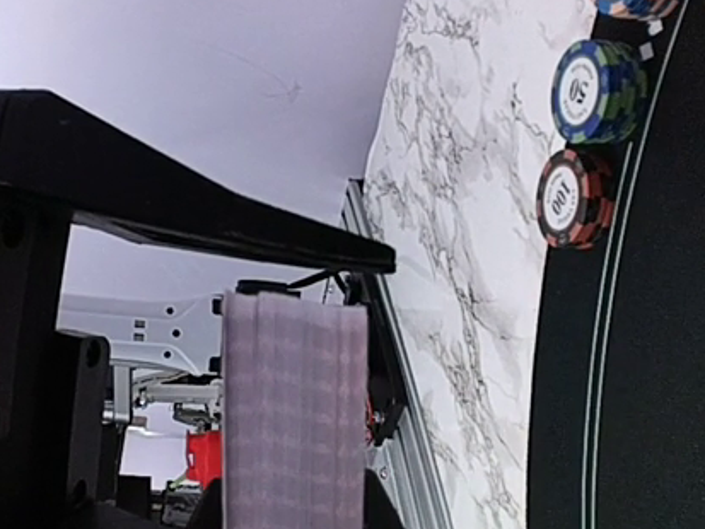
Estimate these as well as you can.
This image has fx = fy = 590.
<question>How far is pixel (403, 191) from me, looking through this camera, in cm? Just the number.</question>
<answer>48.4</answer>
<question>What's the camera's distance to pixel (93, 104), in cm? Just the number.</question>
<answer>60.0</answer>
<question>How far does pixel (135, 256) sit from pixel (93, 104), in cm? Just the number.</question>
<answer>21.8</answer>
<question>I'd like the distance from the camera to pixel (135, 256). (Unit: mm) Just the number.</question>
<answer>736</answer>
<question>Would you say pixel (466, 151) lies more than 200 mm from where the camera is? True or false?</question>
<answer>true</answer>
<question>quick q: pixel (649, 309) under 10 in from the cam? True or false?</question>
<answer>true</answer>
